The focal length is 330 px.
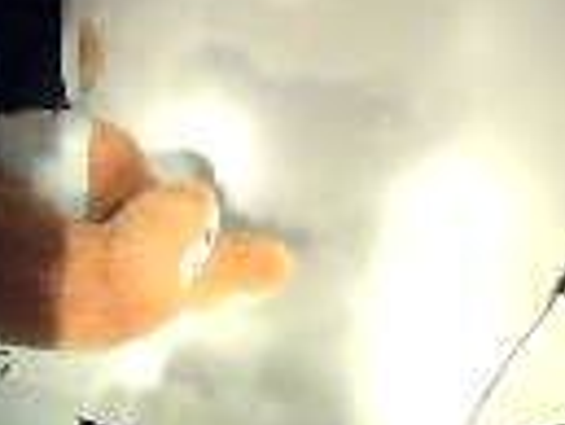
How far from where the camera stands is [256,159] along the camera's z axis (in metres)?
0.351

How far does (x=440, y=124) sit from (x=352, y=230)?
0.172 m

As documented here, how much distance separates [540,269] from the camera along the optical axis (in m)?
0.359

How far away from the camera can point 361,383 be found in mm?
343

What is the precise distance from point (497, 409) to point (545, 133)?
1.375 ft

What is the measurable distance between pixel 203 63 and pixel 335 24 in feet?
0.521

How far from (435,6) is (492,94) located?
15.2 centimetres

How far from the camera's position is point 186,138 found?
13.72 inches

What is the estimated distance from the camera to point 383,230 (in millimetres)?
353

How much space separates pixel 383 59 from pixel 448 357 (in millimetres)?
377

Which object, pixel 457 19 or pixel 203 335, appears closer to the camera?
pixel 203 335

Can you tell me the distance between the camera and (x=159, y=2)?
353mm

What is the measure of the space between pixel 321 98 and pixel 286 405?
0.332 meters

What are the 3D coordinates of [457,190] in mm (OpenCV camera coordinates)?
(208, -25, 359)

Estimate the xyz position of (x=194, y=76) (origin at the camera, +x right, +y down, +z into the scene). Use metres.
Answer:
(-0.101, -0.138, 0.352)

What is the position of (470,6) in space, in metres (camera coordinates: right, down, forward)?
(0.253, -0.311, 0.373)

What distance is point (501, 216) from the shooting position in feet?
1.181

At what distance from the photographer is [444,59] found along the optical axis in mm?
367

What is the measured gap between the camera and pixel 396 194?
0.356 meters
